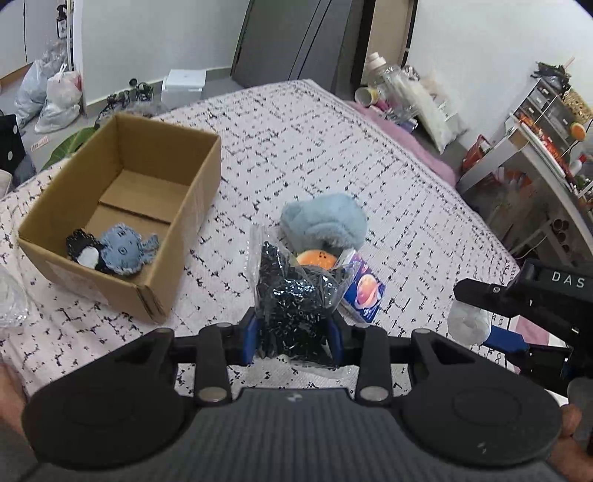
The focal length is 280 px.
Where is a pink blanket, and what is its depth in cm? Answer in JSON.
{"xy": [435, 163], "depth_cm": 60.8}
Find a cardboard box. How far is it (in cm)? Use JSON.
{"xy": [151, 176], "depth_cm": 33.1}
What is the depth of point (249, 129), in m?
0.444
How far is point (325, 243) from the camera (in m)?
0.298
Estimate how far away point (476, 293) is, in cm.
14.3
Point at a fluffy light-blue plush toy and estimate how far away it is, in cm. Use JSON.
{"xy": [330, 223], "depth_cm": 28.5}
